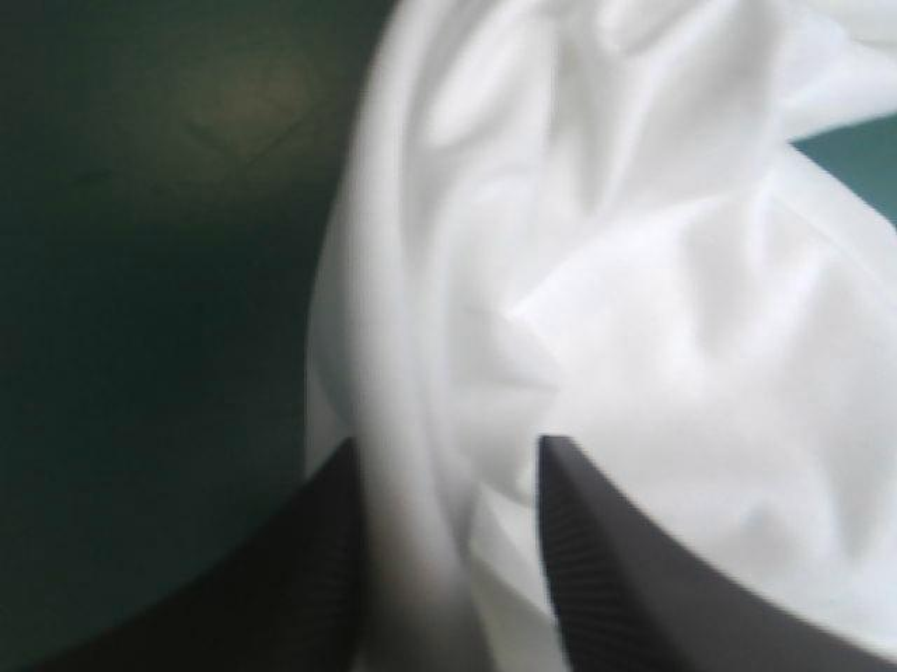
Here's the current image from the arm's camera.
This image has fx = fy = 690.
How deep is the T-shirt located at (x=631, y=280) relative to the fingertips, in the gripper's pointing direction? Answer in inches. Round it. 3 in
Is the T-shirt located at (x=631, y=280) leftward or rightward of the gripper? right
